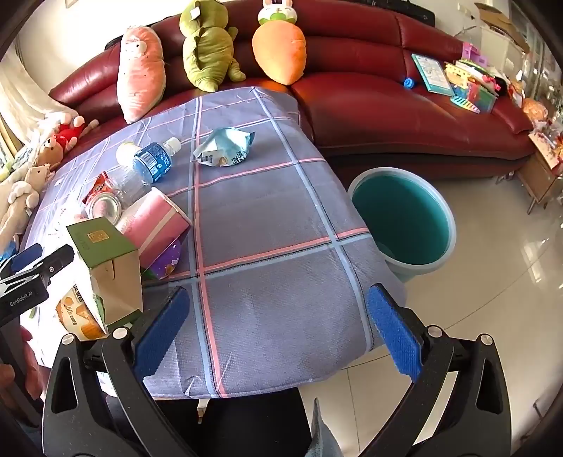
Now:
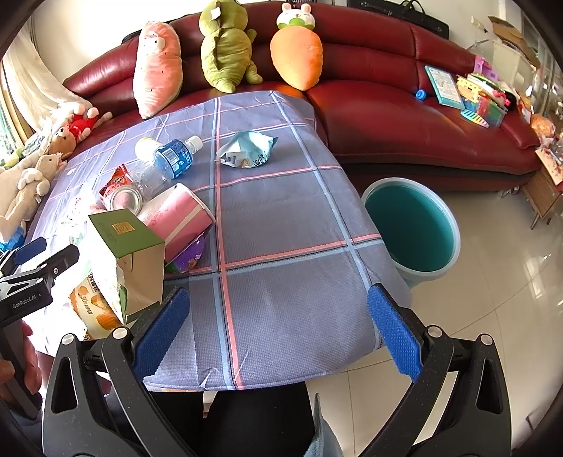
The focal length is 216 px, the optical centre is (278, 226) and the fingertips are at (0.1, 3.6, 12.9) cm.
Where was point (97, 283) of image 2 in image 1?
[81, 293]
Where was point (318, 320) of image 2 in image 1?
[304, 323]
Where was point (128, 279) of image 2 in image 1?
[106, 288]
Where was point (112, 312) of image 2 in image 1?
[95, 322]
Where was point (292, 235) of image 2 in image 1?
[274, 233]
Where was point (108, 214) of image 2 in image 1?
[85, 223]
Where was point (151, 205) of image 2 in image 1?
[130, 211]
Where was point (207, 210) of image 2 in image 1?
[181, 213]
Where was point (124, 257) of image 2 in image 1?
[101, 266]
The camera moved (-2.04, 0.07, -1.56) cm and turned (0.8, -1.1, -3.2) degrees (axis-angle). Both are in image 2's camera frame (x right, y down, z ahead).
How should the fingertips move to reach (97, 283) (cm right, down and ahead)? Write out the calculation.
In image 1: (81, 293)
Lens distortion: too large to triangulate
Estimated depth ~ 19.4 cm
Right of the camera ~ -22.9 cm
Down from the camera ~ 7.2 cm
From the fingertips = (right, down, depth) - fingertips = (-22.9, 7.2, 19.4) - (0.1, 3.6, 12.9) = (-23.0, 3.6, 6.5) cm
Between the fingers? no
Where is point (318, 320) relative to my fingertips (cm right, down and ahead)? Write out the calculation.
In image 1: (304, 323)
Lens distortion: too large to triangulate
Estimated depth ~ 21.5 cm
Right of the camera ~ 4.3 cm
Down from the camera ~ 10.2 cm
From the fingertips = (right, down, depth) - fingertips = (4.3, 10.2, 21.5) - (0.1, 3.6, 12.9) = (4.2, 6.6, 8.6) cm
Between the fingers? no
